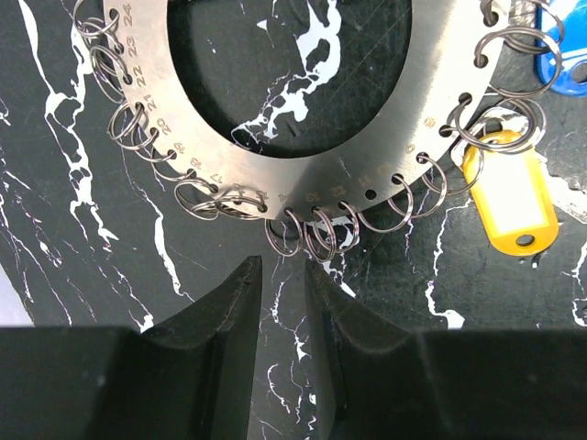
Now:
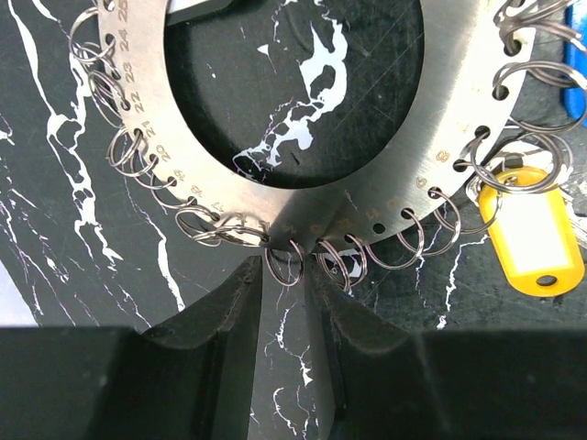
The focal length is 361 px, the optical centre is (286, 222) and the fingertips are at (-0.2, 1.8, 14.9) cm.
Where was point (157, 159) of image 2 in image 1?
[157, 133]
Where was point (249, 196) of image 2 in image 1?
[247, 167]
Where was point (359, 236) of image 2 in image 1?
[352, 202]
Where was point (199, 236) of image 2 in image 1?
[198, 205]
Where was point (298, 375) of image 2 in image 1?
[292, 350]
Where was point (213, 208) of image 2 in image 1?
[211, 180]
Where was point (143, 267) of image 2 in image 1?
[139, 246]
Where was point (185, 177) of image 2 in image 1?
[185, 149]
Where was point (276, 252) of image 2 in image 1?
[273, 224]
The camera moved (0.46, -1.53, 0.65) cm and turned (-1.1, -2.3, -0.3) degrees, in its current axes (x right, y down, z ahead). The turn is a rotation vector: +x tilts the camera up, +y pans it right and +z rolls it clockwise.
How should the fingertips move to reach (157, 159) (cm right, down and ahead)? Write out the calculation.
Same point in image 1: (157, 133)
Lens distortion: small
Corrected for the turn = (157, 133) rotated by (1.1, 2.3, 0.3) degrees = (173, 126)
Disparity in y = 126 - 159 = -33 px
Pixels from centre = 126 - 222 = -96 px
Depth = (focal length × move down - pixels from centre × move ahead) / disparity = (361 × (-1.53) - (-96) × 0.65) / (-33) = (-552.33 - (-62.4)) / (-33) = -489.93 / (-33) = 14.8 cm
Right of the camera = (x - centre x) × depth / focal length = (157 - 286) × 14.8 / 361 = -5.3 cm
Down from the camera = (y - centre y) × depth / focal length = (159 - 222) × 14.8 / 361 = -2.6 cm
From the fingertips = (right, down, depth) - fingertips = (-5.3, -2.6, 14.8) - (-0.2, 1.8, 14.9) = (-5.1, -4.4, -0.1) cm
Between the fingers? no
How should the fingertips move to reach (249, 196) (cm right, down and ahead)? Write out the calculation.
Same point in image 1: (247, 167)
Lens distortion: small
Corrected for the turn = (247, 167) rotated by (1.1, 2.3, 0.3) degrees = (262, 160)
Disparity in y = 160 - 196 = -36 px
Pixels from centre = 160 - 222 = -62 px
Depth = (focal length × move down - pixels from centre × move ahead) / disparity = (361 × (-1.53) - (-62) × 0.65) / (-36) = (-552.33 - (-40.3)) / (-36) = -512.03 / (-36) = 14.2 cm
Right of the camera = (x - centre x) × depth / focal length = (249 - 286) × 14.2 / 361 = -1.5 cm
Down from the camera = (y - centre y) × depth / focal length = (196 - 222) × 14.2 / 361 = -1.0 cm
From the fingertips = (right, down, depth) - fingertips = (-1.5, -1.0, 14.2) - (-0.2, 1.8, 14.9) = (-1.3, -2.8, -0.7) cm
Between the fingers? no
